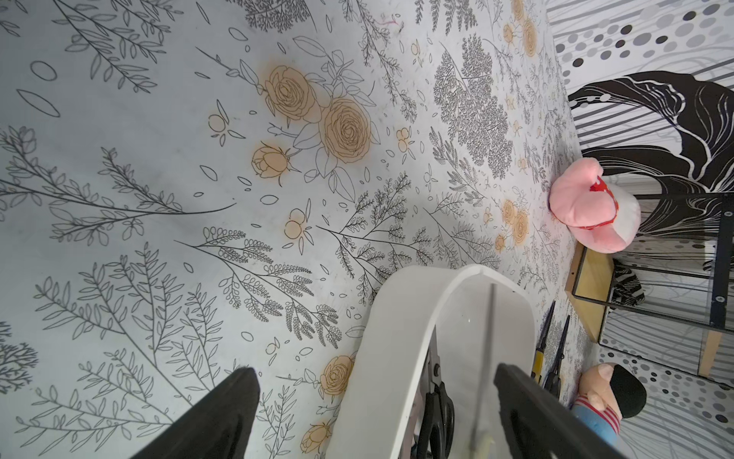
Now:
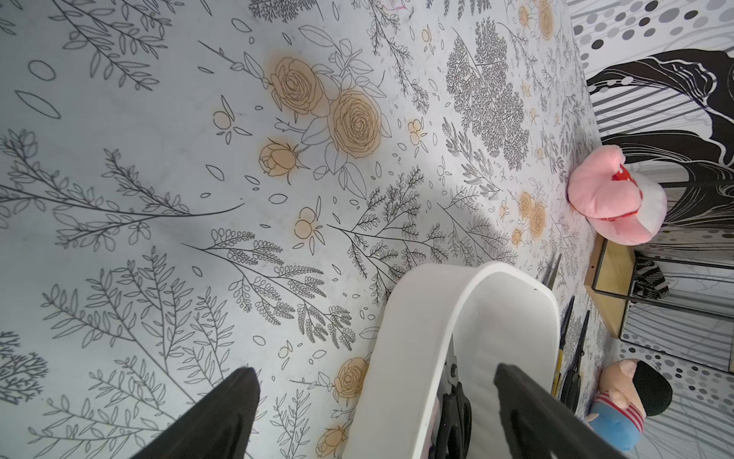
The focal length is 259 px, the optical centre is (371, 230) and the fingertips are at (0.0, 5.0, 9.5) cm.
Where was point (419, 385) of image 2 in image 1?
[401, 383]
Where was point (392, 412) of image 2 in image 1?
[375, 407]
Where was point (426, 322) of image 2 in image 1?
[408, 321]
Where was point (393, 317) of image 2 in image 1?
[378, 317]
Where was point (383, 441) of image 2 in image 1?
[365, 435]
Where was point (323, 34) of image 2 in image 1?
[317, 45]
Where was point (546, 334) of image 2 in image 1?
[524, 335]
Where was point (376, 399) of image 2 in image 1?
[360, 396]
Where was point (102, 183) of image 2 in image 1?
[98, 180]
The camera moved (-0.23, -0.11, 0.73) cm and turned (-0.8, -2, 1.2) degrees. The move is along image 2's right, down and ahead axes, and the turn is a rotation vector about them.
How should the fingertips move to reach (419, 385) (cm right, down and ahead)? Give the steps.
In image 1: (401, 383)
Lens distortion: small
With the camera's turn undone = (401, 383) rotated by (0.8, 2, -1.2) degrees = (413, 378)
Disparity in y = 378 − 385 = -7 px, too small to triangulate
Depth by eye ≈ 13.3 cm
Right of the camera ≈ 2.5 cm
Down from the camera ≈ 7.4 cm
Offset = (right, down, depth) − fingertips = (2.5, 7.4, 13.3) − (0.0, 5.0, 9.5) = (2.5, 2.4, 3.8) cm
Would closing now pinch that exact spot? no
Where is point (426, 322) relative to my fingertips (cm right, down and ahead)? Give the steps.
In image 1: (408, 321)
Lens distortion: small
With the camera's turn undone = (408, 321) rotated by (0.8, 2, -1.2) degrees = (419, 317)
Disparity in x = 419 − 426 = -7 px, too small to triangulate
Depth by eye ≈ 14.6 cm
Right of the camera ≈ 3.1 cm
Down from the camera ≈ 4.8 cm
Offset = (right, down, depth) − fingertips = (3.1, 4.8, 14.6) − (0.0, 5.0, 9.5) = (3.1, -0.2, 5.1) cm
Would closing now pinch that exact spot? no
